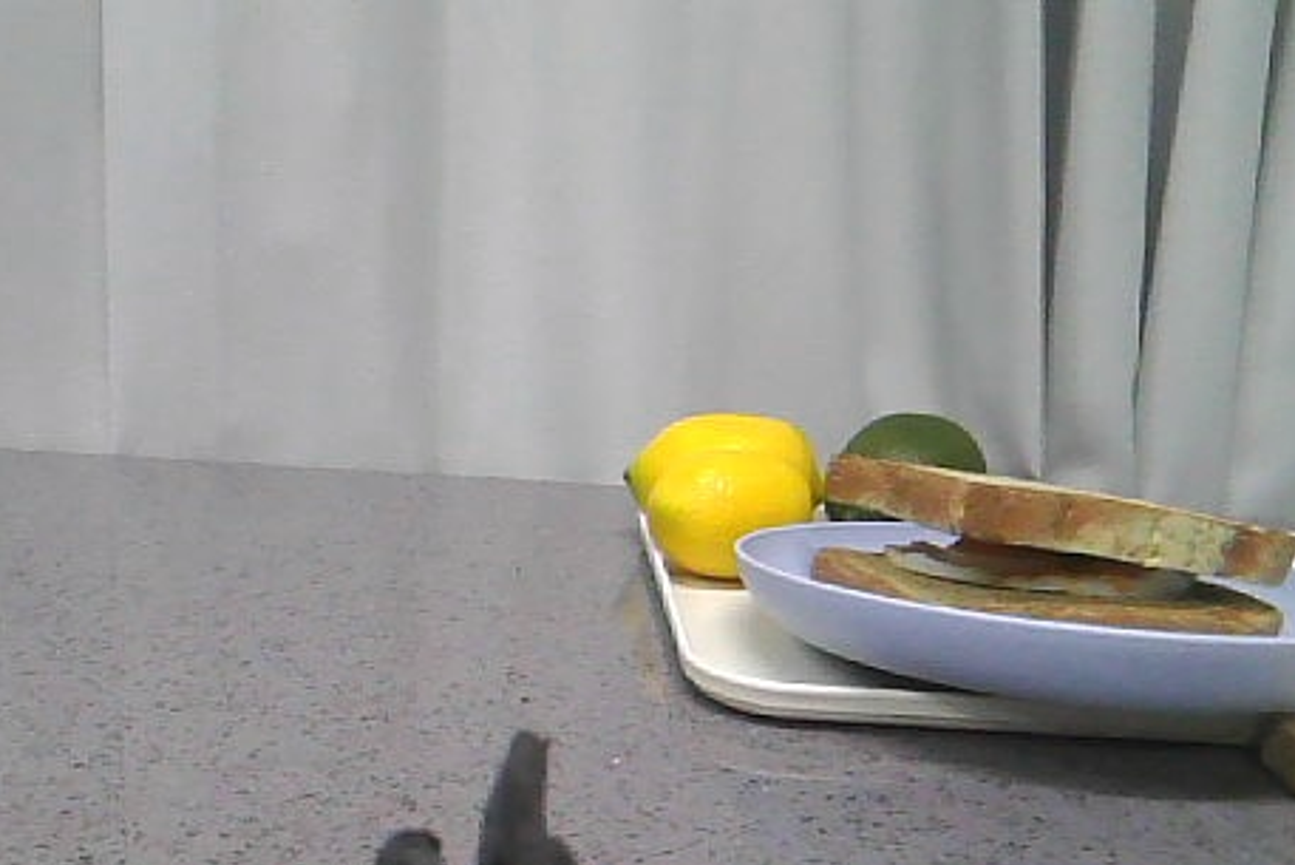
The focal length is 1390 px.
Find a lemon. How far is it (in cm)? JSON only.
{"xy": [724, 494], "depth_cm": 57.5}
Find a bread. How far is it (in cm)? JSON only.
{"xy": [987, 509], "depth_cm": 44.0}
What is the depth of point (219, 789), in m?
0.388
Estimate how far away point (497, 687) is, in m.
0.475
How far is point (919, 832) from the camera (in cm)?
38.5
